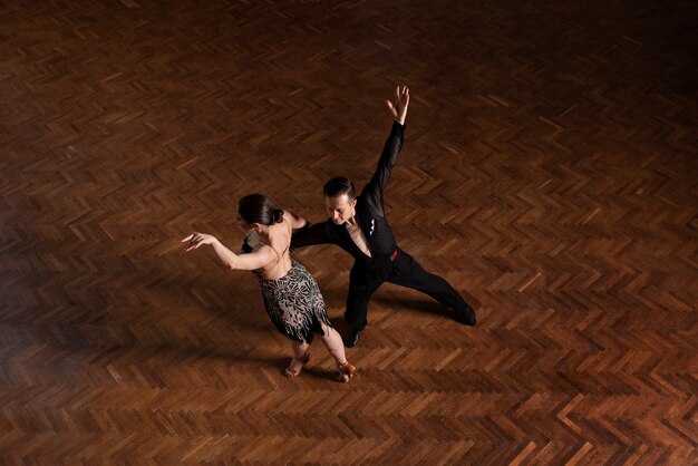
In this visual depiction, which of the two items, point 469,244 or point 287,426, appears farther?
point 469,244

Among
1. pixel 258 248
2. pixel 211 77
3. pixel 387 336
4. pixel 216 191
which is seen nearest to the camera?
pixel 258 248

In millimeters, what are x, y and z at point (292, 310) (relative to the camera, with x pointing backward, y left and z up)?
(-4070, 279, -384)

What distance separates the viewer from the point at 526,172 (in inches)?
228

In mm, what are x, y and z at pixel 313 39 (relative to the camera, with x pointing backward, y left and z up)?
(-7281, 311, 1714)

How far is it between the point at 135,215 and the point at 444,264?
2.11 m

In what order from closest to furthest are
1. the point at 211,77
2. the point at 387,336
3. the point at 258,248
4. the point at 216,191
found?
the point at 258,248 < the point at 387,336 < the point at 216,191 < the point at 211,77

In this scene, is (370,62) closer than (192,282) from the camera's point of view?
No

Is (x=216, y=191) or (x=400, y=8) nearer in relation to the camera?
(x=216, y=191)

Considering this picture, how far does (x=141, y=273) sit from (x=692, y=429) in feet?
10.8

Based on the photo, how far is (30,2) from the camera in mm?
7906

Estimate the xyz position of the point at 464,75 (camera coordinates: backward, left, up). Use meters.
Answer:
(-6.74, -0.95, 1.29)

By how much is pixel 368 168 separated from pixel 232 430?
2.31 metres

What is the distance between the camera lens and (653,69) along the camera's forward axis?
21.9 feet

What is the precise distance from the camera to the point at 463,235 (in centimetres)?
532

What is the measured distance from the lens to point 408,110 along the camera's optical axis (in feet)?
20.9

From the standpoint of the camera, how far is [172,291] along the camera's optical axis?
504cm

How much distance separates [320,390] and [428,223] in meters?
1.48

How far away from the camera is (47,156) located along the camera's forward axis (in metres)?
6.09

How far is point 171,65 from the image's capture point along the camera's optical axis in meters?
7.02

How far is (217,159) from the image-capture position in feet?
19.7

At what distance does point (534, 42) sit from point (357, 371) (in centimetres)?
381

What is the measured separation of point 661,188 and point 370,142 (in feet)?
6.80
